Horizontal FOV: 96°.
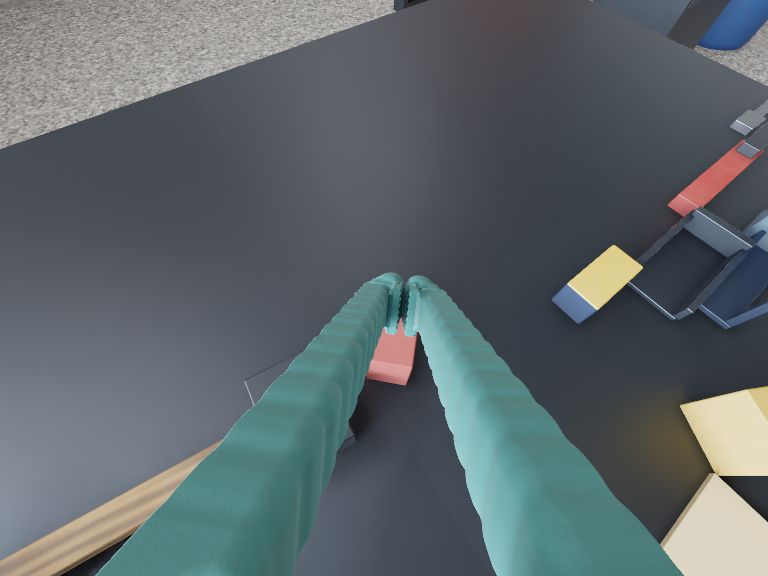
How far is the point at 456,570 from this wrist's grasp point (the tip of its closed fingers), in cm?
28.5

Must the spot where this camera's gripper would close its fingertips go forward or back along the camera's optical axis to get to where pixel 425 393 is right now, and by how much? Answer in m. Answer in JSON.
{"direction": "forward", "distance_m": 0.133}

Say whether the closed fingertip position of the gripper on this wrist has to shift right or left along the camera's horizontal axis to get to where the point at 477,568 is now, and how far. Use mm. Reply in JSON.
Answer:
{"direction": "right", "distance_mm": 79}

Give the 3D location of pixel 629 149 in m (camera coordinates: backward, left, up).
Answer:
(-0.674, -0.479, 0.270)

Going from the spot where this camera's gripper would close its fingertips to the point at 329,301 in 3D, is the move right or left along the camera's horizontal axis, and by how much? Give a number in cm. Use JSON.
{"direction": "left", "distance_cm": 9.4}

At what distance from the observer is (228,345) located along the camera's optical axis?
1.498ft

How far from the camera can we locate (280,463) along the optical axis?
0.247ft

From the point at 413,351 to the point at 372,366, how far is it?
50 millimetres

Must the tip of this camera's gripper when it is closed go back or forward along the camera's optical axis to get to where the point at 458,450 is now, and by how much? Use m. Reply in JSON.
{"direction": "back", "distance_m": 0.176}

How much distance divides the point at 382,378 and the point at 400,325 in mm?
80

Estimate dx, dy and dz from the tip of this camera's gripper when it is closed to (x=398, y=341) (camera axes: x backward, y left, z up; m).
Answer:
(-0.081, 0.000, -0.046)

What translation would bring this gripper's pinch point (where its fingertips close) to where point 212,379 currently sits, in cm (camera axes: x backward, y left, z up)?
(-13.2, 23.2, -10.2)

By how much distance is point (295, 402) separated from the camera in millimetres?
100

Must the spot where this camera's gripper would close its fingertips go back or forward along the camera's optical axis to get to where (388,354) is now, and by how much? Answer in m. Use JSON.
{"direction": "forward", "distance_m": 0.073}

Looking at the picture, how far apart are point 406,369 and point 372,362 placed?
0.124ft

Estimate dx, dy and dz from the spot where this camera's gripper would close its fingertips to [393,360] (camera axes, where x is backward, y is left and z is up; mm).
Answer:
(-70, 6, -65)

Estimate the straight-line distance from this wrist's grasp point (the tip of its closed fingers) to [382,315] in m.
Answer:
0.06

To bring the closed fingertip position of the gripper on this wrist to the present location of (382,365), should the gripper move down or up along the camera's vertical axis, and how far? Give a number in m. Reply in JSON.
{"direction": "down", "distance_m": 0.072}

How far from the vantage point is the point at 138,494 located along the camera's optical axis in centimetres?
35.2

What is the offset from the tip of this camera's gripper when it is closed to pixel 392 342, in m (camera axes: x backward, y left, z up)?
(-0.080, 0.007, -0.047)
